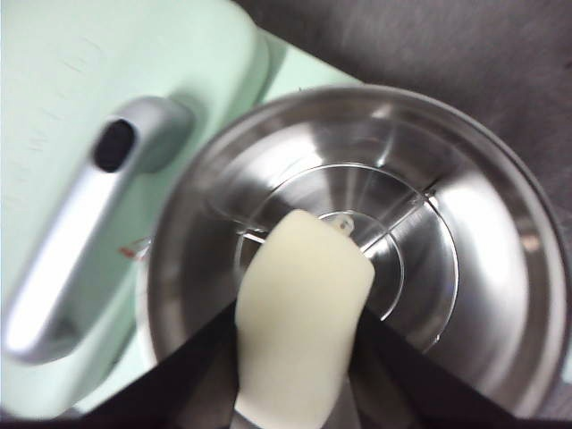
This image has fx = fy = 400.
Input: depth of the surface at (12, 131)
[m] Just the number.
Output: 0.213
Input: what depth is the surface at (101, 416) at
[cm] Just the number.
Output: 6.7
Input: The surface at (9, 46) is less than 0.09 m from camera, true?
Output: no
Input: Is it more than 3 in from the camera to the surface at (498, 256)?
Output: yes
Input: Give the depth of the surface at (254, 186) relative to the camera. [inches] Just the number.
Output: 6.4
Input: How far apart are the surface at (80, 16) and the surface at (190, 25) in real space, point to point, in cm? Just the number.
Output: 5.9
